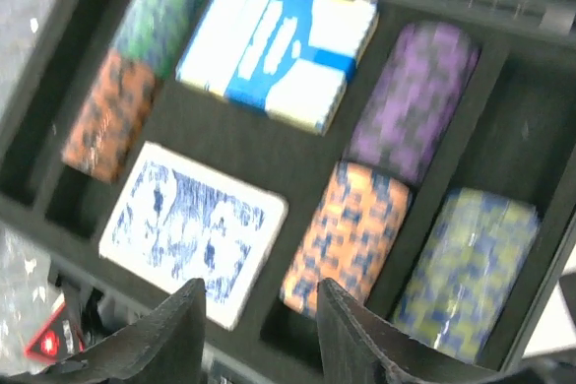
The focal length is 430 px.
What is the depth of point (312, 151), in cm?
21.4
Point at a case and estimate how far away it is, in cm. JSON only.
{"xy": [555, 94], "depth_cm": 20.2}
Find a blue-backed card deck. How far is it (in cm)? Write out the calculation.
Pixel: (193, 225)
Edges: (163, 289), (218, 173)
Size in the image = sqrt((218 - 163)^2 + (289 - 173)^2) = 128 px
Real size ≈ 6.8 cm
Depth = focal length * real size / size in the image = 430 * 6.8 / 128 = 22.8 cm
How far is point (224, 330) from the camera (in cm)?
21.5
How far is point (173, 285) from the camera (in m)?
0.222
